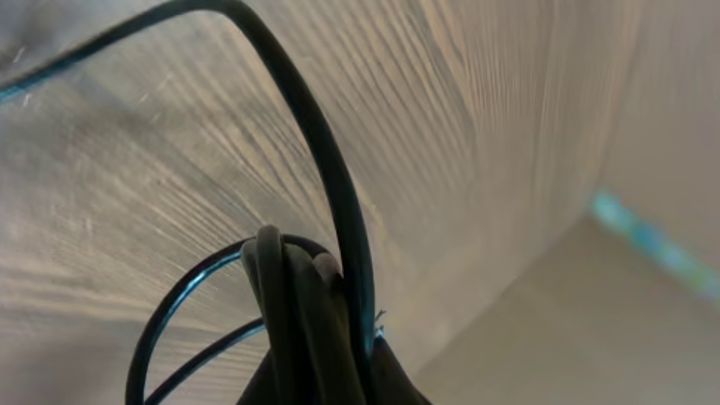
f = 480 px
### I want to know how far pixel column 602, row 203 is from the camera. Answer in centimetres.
It's 95.1 centimetres away.

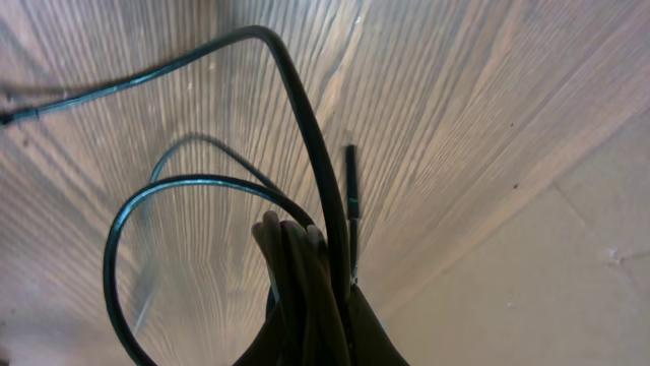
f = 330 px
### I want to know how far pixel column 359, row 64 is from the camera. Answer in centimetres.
It's 21.4 centimetres away.

